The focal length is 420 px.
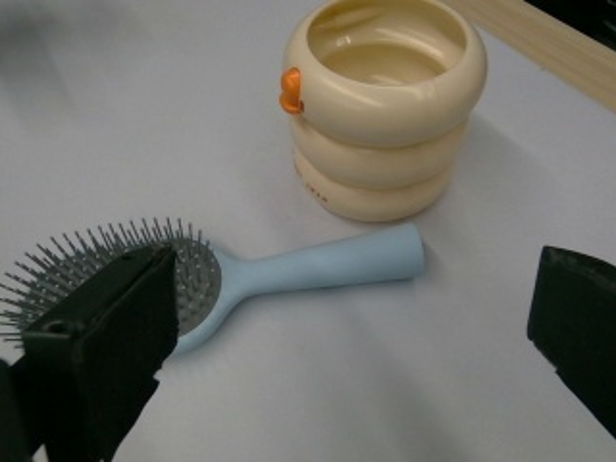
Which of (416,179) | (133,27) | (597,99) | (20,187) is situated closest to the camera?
(416,179)

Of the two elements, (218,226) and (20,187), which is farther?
(20,187)

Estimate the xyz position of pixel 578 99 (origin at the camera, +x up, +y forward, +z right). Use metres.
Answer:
(0.099, 0.312, 0.204)

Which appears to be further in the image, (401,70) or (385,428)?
(401,70)

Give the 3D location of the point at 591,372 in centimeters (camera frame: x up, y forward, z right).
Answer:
(-2.6, 7.5, 5.1)

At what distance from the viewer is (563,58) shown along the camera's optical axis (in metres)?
0.367

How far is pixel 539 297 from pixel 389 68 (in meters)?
0.205

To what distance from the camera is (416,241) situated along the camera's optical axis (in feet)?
0.727

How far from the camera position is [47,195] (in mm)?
290

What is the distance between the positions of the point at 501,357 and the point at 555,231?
9.1 centimetres

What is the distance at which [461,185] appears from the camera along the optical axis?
0.275 meters

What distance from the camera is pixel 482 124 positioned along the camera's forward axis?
0.304m

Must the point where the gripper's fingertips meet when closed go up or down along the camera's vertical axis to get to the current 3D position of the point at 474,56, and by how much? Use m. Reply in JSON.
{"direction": "up", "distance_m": 0.087}

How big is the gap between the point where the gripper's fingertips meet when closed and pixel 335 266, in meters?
0.114

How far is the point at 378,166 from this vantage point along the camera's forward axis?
21.5cm

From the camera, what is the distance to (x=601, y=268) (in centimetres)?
7.6

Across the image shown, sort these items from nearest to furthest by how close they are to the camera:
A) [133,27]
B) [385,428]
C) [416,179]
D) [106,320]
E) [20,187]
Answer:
[106,320] → [385,428] → [416,179] → [20,187] → [133,27]

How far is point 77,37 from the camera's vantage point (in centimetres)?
38.9

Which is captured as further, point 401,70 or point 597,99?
point 597,99

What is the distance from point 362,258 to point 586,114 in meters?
0.217

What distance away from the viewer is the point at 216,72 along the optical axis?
351 mm

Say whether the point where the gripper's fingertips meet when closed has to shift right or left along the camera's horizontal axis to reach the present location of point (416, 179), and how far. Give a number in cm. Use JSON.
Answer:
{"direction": "right", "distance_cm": 4.9}

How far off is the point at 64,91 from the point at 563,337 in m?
0.392

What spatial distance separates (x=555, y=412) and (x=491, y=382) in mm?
31

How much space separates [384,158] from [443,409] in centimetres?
12.7

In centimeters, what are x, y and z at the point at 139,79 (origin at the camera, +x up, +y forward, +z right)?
(12.7, 35.1, -14.1)

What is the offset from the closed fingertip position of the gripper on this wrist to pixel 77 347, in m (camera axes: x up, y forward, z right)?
(-0.010, -0.054, -0.042)
